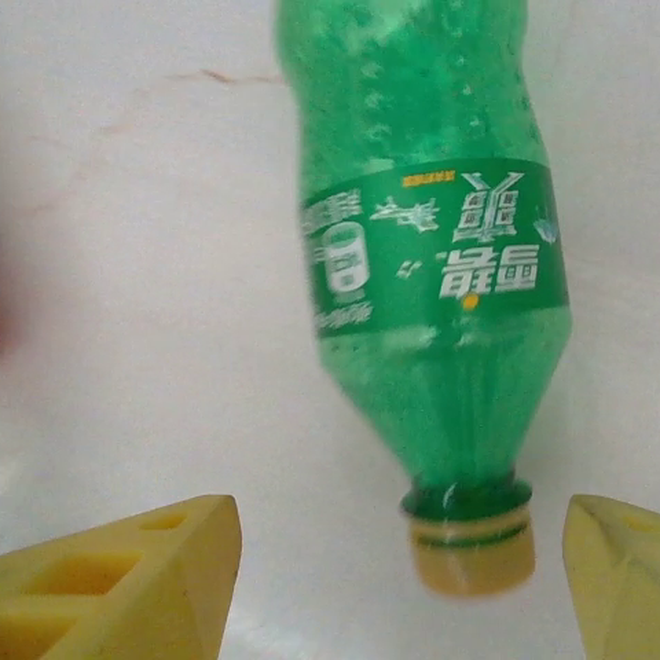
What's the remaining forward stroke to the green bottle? 1.2 inches
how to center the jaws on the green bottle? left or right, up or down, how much right 0.2 inches and up 1.5 inches
